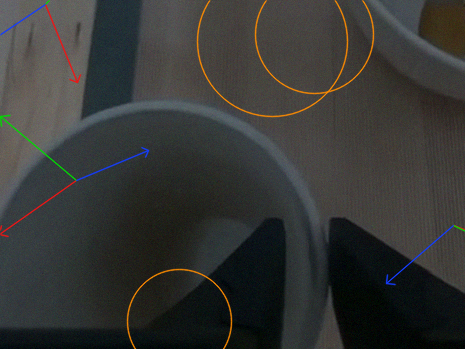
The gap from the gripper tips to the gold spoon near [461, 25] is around 15 cm.
